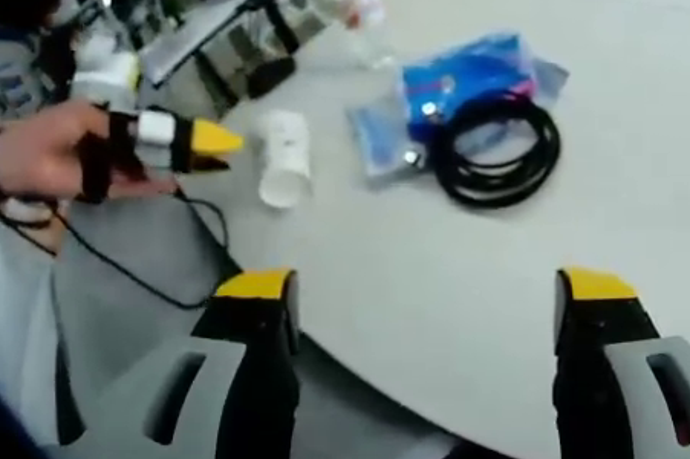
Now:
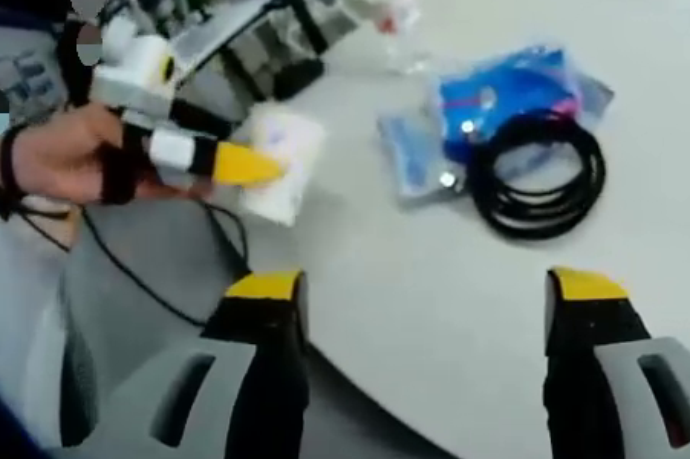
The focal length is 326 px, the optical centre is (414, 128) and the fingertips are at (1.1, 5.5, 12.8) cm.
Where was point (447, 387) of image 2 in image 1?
[423, 357]
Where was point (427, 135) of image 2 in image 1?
[392, 121]
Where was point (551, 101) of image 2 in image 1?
[508, 83]
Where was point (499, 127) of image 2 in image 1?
[458, 109]
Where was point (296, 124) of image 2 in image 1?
[268, 118]
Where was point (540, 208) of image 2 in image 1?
[499, 179]
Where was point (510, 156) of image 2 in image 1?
[469, 134]
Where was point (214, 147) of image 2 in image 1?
[191, 132]
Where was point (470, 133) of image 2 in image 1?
[431, 115]
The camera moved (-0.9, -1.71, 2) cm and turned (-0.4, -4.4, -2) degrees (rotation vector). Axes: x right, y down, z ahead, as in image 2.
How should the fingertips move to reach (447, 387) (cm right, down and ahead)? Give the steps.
Match in image 1: (423, 357)
Lens distortion: too large to triangulate
Depth: about 15.2 cm
Right of the camera: about 2.0 cm
Down from the camera: about 15.9 cm
From the fingertips = (right, down, depth) - fingertips = (2.0, 15.9, 15.2) - (1.1, 5.5, 12.8) = (0.9, 10.4, 2.4) cm
Between the fingers? no
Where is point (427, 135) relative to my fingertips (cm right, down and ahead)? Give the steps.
Match in image 1: (392, 121)
Lens distortion: small
Without the rotation = (392, 121) rotated by (0.4, 4.4, 2) degrees = (417, 118)
Disparity in y = 118 - 135 = -17 px
Pixels from centre = 118 - 128 = -10 px
Depth = (focal length * move down - pixels from centre * move ahead) / disparity = (326 * (-1.71) - (-10) * 2) / (-17) = (-557.46 - (-20)) / (-17) = -537.46 / (-17) = 31.6 cm
Right of the camera = (x - centre x) * depth / focal length = (427 - 414) * 31.6 / 326 = 1.3 cm
Down from the camera = (y - centre y) * depth / focal length = (135 - 128) * 31.6 / 326 = 0.7 cm
From the fingertips = (right, down, depth) - fingertips = (1.3, 0.7, 31.6) - (1.1, 5.5, 12.8) = (0.2, -4.8, 18.8) cm
Between the fingers? no
